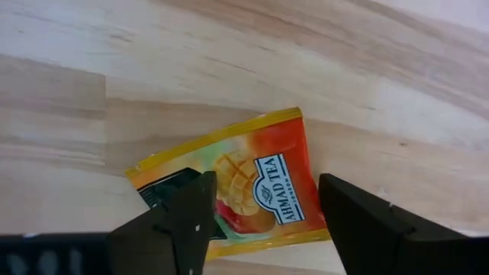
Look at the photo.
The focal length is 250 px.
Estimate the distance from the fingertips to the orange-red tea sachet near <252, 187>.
About 2.2 cm

